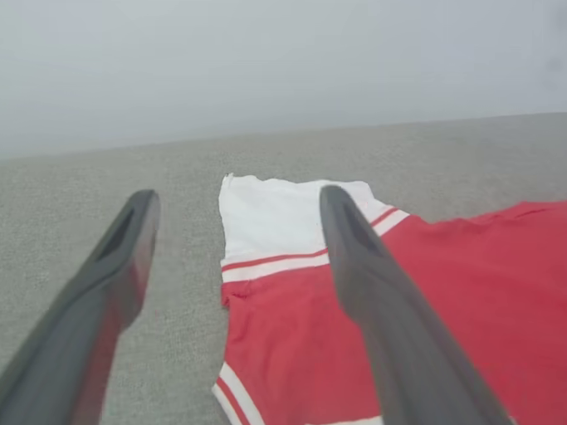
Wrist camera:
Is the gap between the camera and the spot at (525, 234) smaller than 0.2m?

No.

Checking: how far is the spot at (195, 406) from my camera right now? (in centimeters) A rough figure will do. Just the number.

23

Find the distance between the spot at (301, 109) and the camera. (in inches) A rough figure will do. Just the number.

27

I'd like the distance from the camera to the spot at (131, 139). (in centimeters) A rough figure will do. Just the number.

62

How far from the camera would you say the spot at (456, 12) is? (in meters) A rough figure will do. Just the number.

0.64

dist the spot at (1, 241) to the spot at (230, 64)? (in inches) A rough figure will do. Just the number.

16

